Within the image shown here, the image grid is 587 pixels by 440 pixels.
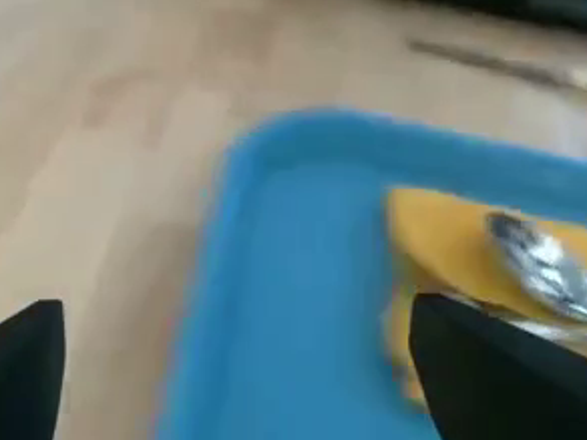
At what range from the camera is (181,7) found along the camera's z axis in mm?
449

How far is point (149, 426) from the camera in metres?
0.232

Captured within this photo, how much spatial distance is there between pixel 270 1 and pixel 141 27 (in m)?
0.106

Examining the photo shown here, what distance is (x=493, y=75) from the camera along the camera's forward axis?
460mm

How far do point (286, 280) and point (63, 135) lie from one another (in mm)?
141

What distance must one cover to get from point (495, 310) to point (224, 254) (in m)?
0.117

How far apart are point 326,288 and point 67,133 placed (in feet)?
0.516

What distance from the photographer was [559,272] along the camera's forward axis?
1.028 feet

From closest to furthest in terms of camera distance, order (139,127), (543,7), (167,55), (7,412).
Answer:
(7,412) → (139,127) → (167,55) → (543,7)

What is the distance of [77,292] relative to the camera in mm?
263

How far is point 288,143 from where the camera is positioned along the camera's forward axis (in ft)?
1.094

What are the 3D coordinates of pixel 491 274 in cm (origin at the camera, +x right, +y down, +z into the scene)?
(8.4, 2.3, 30.5)

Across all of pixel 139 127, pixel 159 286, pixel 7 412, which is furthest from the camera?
pixel 139 127

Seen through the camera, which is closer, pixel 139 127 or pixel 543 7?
pixel 139 127

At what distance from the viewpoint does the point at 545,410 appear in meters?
0.080

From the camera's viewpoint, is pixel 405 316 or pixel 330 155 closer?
pixel 405 316

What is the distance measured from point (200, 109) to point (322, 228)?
0.348 ft

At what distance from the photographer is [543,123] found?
0.429 metres

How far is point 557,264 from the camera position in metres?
0.316

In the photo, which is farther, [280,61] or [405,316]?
[280,61]

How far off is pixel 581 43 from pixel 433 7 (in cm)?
10.8

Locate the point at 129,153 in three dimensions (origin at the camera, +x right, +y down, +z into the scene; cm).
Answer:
(-8.6, -3.5, 33.1)

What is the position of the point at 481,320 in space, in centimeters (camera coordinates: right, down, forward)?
(2.6, 1.4, 9.9)
